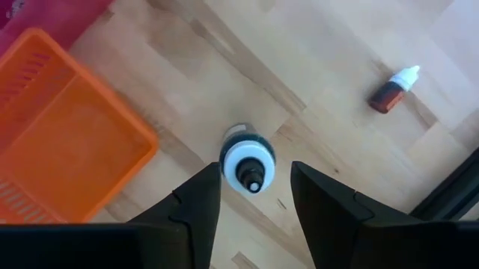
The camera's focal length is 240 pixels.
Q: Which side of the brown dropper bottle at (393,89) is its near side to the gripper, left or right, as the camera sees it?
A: Left.
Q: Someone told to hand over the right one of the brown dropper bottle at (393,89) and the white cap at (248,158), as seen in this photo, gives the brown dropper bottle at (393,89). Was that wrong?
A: No.
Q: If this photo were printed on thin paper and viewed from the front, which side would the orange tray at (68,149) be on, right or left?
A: Left.
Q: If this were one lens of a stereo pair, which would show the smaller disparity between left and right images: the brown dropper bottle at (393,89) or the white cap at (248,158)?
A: The brown dropper bottle.
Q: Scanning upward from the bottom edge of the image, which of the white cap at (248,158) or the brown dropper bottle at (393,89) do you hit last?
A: The brown dropper bottle.
